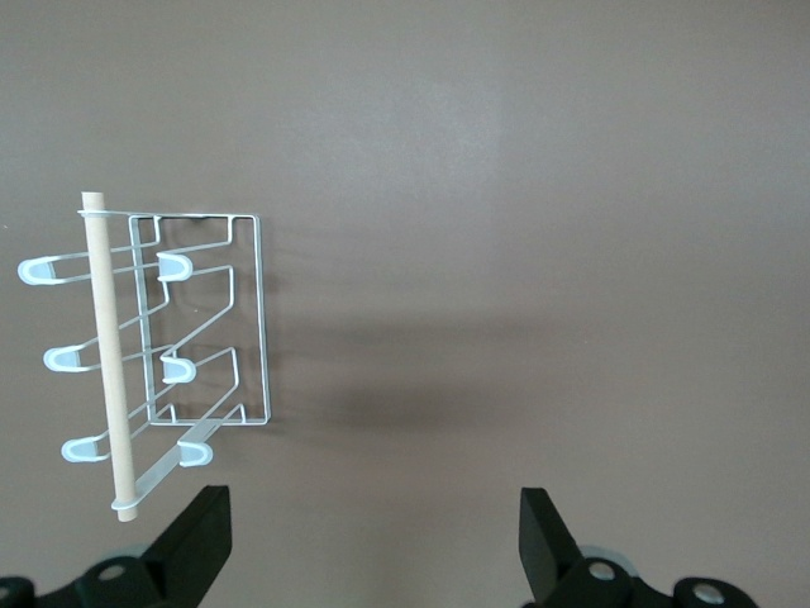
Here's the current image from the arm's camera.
(1) Compute the x-y correction (tool frame, no approach) needed to point the gripper at the light wooden dowel. In cm, please.
Solution: It needs 20.5 centimeters to the left and 6.6 centimeters up.
(2) Ignoring left-right and up-down, how far ahead of the fingers along the approach axis is the light wooden dowel? In cm, please.
Solution: 18.4 centimeters from the fingertips.
(3) How should the TCP move vertically in its camera image, up or down, to point straight at the rack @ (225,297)?
Solution: Go up to aim at the rack.
(4) Quick check: fingertips to the rack, along the approach axis, how far? In cm, please.
Solution: 35.8 centimeters more.
(5) Looking at the image, how far left or right of the fingertips is the rack? In cm, please.
Solution: Roughly 18.4 centimeters to the left.
